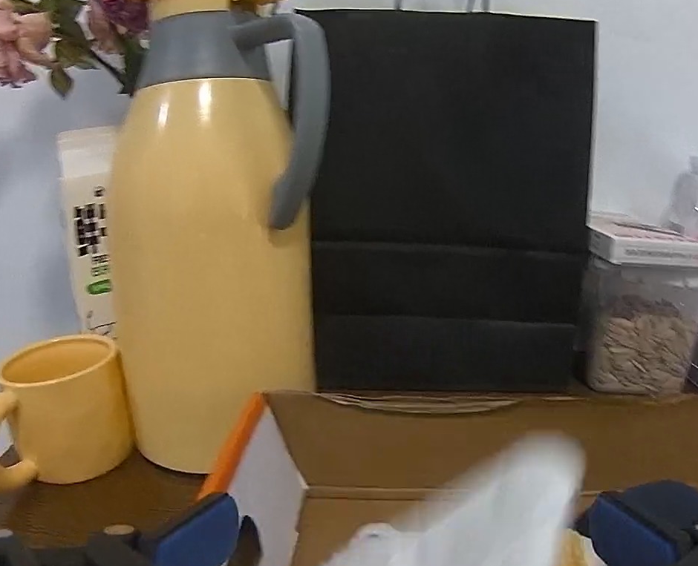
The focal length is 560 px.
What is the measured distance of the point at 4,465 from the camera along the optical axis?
1.084 ft

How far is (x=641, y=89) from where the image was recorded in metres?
0.501

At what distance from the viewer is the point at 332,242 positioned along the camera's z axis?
45.9cm

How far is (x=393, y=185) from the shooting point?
0.447m

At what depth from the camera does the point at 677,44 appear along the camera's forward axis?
0.483 metres

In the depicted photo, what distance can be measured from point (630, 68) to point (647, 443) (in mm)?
402

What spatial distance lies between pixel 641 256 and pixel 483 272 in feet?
0.425

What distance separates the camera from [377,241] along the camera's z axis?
17.97 inches

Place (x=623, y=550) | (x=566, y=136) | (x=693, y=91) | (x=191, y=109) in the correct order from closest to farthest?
(x=623, y=550) < (x=191, y=109) < (x=566, y=136) < (x=693, y=91)

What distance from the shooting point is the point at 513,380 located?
459 mm

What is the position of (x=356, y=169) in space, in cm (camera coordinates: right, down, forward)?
(0.5, -9.3, 44.7)

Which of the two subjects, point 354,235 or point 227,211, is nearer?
point 227,211

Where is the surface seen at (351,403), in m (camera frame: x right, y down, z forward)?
(0.001, 0.066, 0.301)

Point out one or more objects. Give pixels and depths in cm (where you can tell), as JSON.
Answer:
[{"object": "yellow thermos jug", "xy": [211, 251], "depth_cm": 31.6}, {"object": "open cardboard box", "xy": [494, 436], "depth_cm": 29.8}, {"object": "yellow mug", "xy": [56, 414], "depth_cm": 31.5}, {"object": "black paper bag", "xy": [457, 199], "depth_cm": 44.1}, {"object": "blurred white plastic bag", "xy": [464, 555]}]

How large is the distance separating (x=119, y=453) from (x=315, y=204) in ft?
0.810

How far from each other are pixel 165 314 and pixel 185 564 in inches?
9.13

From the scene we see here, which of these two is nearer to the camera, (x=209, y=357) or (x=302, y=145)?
(x=302, y=145)

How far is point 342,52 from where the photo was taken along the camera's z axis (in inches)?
16.92
